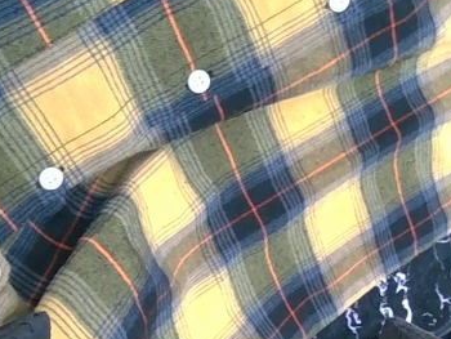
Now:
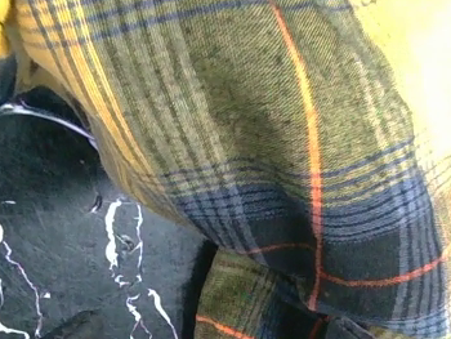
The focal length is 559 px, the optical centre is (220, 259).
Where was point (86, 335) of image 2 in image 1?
on the gripper
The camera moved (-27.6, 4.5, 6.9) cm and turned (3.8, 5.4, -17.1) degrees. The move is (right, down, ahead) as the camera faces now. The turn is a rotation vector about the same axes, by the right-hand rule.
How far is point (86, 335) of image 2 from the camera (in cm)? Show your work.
Same point in image 1: it moves with the camera, so can't triangulate
Estimated depth ≈ 13.2 cm
